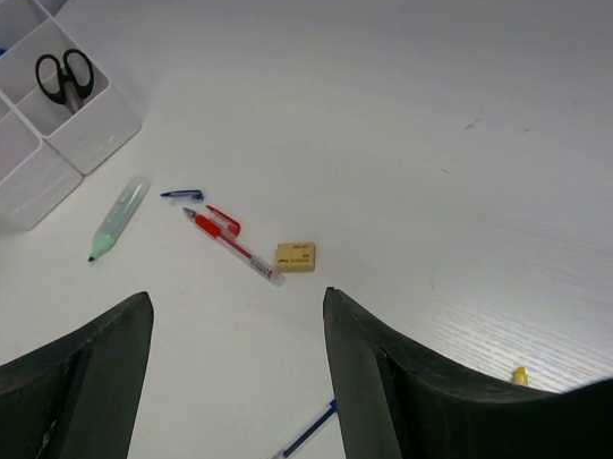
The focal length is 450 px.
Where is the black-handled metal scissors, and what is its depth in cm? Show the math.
Pixel: (65, 98)
Opposite edges: (48, 98), (81, 52)
Size in the image = sqrt((81 - 48)^2 + (98 - 52)^2) = 57 px
True size ≈ 6.0 cm
Distance from the camera = focal length * true size / size in the image = 450 * 6.0 / 57 = 47.4 cm
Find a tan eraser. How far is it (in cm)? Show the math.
Pixel: (294, 257)
Opposite edges: (277, 257), (315, 257)
Size in the image = 315 - 277 = 38 px
True size ≈ 3.3 cm
Distance from the camera = focal length * true size / size in the image = 450 * 3.3 / 38 = 39.1 cm
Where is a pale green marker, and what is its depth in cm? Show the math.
Pixel: (116, 222)
Opposite edges: (90, 261), (144, 177)
Size in the image = sqrt((144 - 90)^2 + (261 - 177)^2) = 100 px
True size ≈ 10.4 cm
Distance from the camera = focal length * true size / size in the image = 450 * 10.4 / 100 = 46.8 cm
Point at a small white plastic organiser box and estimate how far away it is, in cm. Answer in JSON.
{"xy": [15, 149], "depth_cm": 48.1}
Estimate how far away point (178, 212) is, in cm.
45.5
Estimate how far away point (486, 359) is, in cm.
31.2
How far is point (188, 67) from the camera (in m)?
0.55
